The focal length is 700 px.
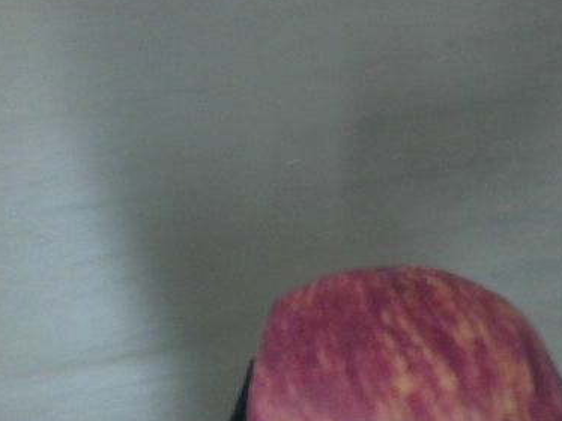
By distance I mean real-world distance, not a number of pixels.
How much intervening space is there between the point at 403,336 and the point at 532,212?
10.7 centimetres

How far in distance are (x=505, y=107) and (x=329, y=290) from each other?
3.87 inches

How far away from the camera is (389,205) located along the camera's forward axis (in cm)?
20.1

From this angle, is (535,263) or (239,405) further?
(535,263)

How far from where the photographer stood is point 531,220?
19.9 centimetres

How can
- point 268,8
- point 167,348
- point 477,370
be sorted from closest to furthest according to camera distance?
point 477,370
point 268,8
point 167,348

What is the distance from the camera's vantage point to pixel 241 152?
201 millimetres

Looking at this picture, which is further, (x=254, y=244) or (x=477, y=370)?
(x=254, y=244)

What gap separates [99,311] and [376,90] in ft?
0.350

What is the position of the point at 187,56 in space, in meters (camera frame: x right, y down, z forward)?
(-0.026, -0.044, 0.197)

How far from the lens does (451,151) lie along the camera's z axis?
0.197m

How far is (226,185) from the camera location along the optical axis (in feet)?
0.669

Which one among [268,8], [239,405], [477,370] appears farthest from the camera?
[268,8]

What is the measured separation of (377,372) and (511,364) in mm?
21

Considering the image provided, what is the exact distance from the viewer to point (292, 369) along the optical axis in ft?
0.361

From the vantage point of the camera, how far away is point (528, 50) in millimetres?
189

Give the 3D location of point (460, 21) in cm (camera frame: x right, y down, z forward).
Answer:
(5.0, -5.3, 18.9)

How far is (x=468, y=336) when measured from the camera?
0.354 feet

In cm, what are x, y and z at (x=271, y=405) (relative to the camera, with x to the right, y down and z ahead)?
(-0.1, 3.0, 10.9)

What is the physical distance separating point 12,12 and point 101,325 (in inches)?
3.74

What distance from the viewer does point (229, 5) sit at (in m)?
0.193

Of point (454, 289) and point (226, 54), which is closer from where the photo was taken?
point (454, 289)
